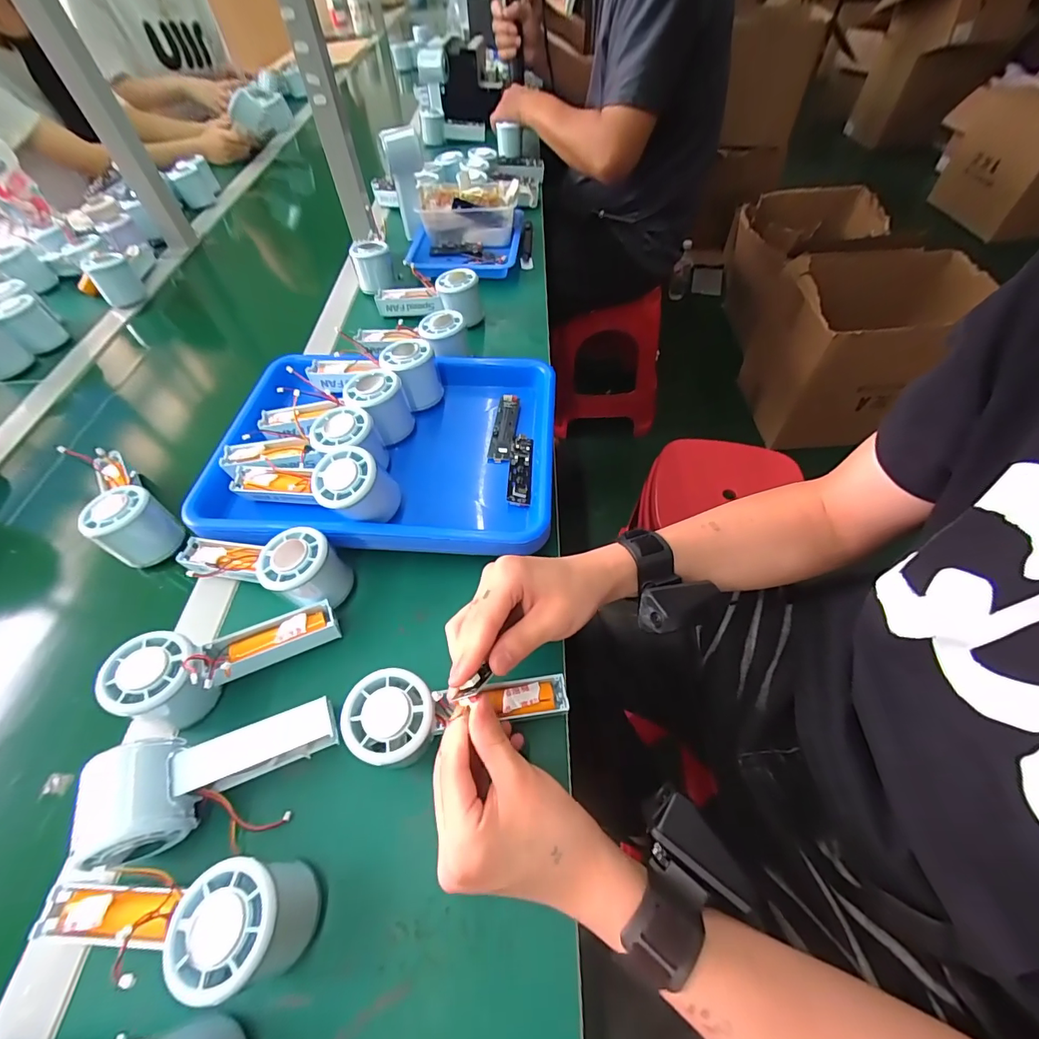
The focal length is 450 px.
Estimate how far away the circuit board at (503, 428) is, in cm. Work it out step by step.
Endpoints: (511, 395), (498, 462)
Actual size ≈ 7.5 cm
Apparent size = √((511 - 498)² + (462 - 395)²) = 68 px
Depth = focal length · actual size / apparent size = 450 · 7.5 / 68 = 49.6 cm
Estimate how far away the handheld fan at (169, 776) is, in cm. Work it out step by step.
Endpoints: (74, 817), (336, 743)
Actual size ≈ 18.7 cm
Apparent size = √((336 - 74)² + (817 - 743)²) = 272 px
Depth = focal length · actual size / apparent size = 450 · 18.7 / 272 = 30.9 cm
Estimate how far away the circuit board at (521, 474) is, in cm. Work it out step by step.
Endpoints: (522, 433), (518, 506)
Actual size ≈ 7.3 cm
Apparent size = √((522 - 518)² + (506 - 433)²) = 73 px
Depth = focal length · actual size / apparent size = 450 · 7.3 / 73 = 45.0 cm
